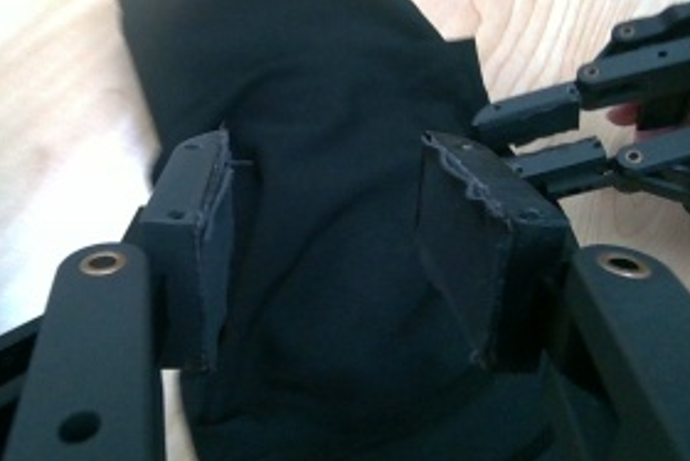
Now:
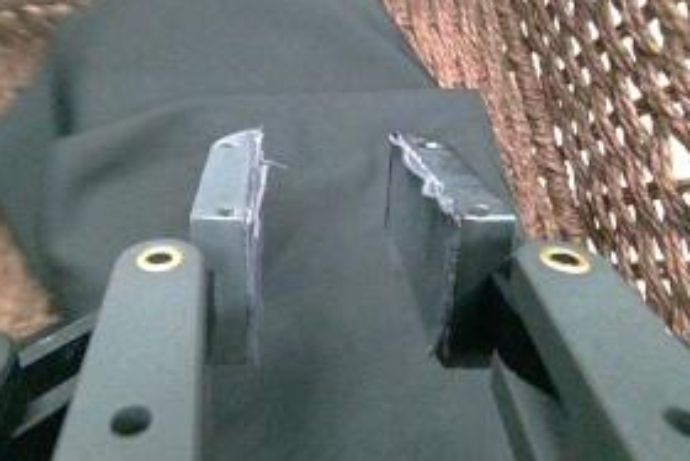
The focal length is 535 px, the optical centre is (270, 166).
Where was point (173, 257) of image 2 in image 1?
on the gripper
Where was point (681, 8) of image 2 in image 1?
out of view
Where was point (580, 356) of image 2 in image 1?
on the gripper
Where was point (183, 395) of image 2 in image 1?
on the gripper
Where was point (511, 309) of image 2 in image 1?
on the gripper
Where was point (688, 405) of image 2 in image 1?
on the gripper
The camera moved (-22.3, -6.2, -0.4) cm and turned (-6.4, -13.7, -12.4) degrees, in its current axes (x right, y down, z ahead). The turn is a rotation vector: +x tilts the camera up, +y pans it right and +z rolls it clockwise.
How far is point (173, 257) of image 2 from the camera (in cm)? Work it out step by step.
In image 1: it moves with the camera, so can't triangulate
Estimated depth ≈ 7.5 cm
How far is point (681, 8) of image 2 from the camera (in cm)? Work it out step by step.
In image 1: out of view, so can't triangulate
Estimated depth ≈ 16.2 cm
